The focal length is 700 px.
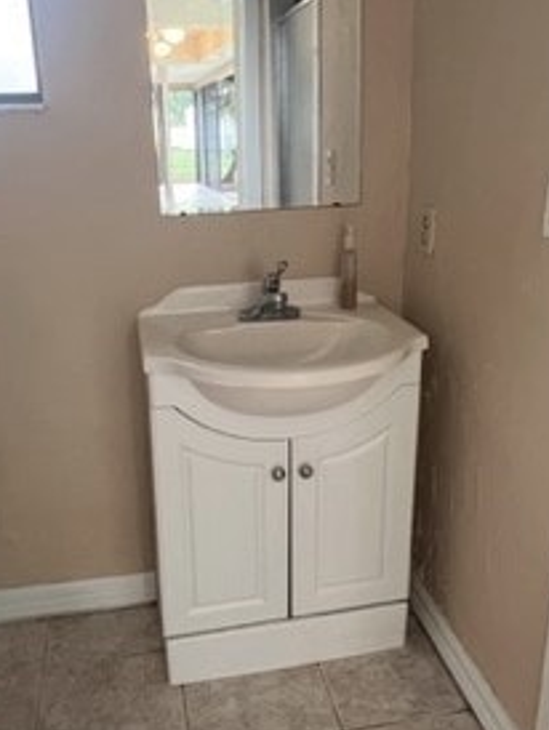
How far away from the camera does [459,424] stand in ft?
5.47

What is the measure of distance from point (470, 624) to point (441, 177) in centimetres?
106

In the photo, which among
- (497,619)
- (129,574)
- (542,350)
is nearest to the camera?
(542,350)

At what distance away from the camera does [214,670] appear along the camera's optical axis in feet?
5.76

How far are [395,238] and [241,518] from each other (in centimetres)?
84

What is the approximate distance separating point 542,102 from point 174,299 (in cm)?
96

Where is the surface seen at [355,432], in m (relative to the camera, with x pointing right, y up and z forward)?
(0.18, -0.15, 1.61)

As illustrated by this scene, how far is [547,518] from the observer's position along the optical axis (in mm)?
1356

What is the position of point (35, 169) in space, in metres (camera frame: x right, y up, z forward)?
(-0.56, 0.46, 1.61)

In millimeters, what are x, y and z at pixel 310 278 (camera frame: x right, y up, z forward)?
(95, 235, 1855)

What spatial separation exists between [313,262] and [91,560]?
3.38ft

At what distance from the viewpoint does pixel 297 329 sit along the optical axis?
171cm

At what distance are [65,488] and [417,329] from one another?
1022mm

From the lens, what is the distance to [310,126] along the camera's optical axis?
5.64 feet

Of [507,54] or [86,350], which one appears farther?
[86,350]

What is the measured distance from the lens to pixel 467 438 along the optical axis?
1.63 meters

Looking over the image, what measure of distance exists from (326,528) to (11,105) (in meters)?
1.23

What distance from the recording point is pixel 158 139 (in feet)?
5.41

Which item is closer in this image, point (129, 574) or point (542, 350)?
point (542, 350)

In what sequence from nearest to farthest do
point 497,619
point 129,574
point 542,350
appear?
point 542,350, point 497,619, point 129,574

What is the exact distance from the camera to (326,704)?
1.69 meters

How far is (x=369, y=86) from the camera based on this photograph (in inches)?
67.8
